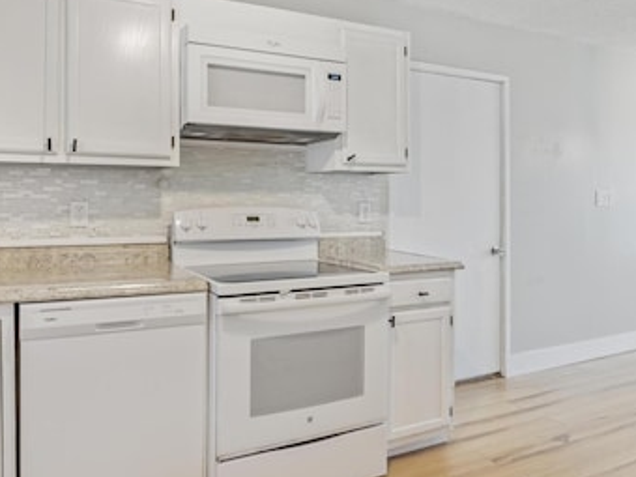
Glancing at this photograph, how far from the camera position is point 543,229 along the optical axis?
4209 mm

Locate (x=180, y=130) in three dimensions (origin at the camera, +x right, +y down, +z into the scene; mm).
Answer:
(-628, -495, 2378)

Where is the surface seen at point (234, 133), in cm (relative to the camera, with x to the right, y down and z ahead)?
(-41, -51, 256)

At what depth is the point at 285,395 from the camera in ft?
7.42

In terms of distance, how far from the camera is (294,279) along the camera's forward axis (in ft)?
7.35

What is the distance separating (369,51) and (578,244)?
2.56m

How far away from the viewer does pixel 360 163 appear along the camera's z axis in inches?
112

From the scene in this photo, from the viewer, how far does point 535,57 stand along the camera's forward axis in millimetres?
4096

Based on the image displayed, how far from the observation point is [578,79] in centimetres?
438

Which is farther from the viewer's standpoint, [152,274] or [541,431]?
[541,431]

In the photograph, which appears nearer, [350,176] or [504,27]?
[350,176]

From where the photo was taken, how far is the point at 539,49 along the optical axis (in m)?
4.11

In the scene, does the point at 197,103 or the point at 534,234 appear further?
the point at 534,234

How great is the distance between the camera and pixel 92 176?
241 centimetres

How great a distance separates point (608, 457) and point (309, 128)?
2.16 meters

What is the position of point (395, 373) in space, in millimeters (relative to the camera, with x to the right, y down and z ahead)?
(350, 624, 2697)

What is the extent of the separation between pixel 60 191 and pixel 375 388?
65.3 inches

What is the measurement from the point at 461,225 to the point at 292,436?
2.03 meters

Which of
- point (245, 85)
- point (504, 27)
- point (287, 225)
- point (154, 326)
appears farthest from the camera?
point (504, 27)

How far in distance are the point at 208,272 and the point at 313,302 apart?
53 centimetres

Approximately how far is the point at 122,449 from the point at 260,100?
4.99ft

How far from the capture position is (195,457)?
2134mm

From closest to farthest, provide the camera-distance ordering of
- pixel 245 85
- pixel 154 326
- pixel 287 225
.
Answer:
1. pixel 154 326
2. pixel 245 85
3. pixel 287 225
